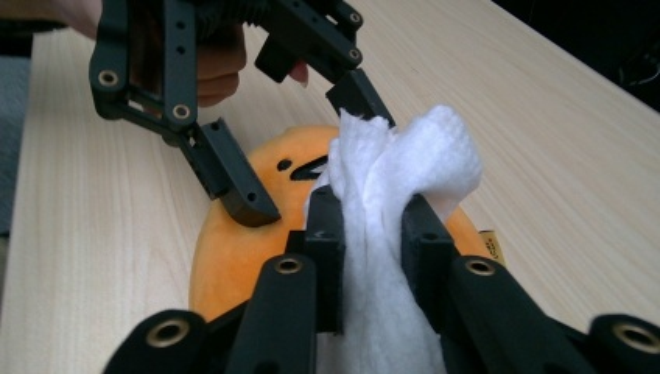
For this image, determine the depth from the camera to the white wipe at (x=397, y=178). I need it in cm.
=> Its depth is about 9.1 cm.
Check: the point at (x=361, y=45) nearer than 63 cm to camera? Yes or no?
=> yes
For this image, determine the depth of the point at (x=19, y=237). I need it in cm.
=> I'd estimate 18.7 cm.
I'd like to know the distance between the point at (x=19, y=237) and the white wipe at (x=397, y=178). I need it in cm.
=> About 21.5 cm apart.
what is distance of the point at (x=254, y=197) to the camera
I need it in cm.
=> It's roughly 10.4 cm from the lens.
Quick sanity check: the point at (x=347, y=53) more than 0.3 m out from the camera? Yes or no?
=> no
